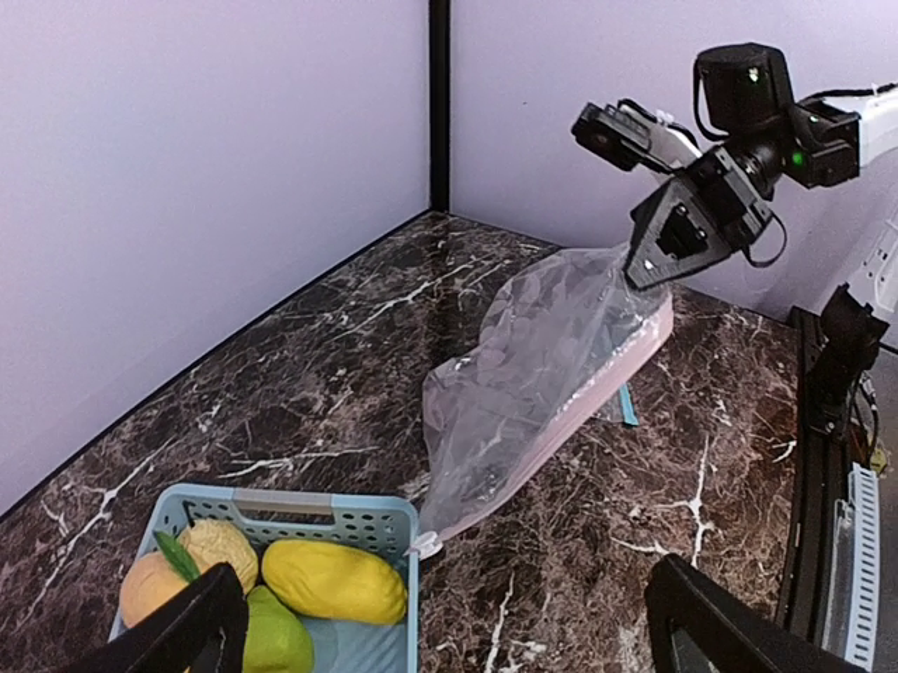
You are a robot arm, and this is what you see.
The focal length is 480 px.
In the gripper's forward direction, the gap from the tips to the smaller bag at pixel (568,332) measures 0.201 m.
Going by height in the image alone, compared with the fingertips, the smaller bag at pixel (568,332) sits higher.
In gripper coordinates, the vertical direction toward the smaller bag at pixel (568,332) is down.
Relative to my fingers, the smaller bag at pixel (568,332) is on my right.
